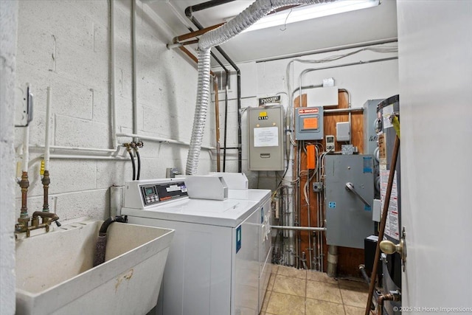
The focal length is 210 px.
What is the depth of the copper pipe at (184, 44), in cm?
217.4
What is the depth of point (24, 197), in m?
0.99
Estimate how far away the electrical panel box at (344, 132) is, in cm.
255.7
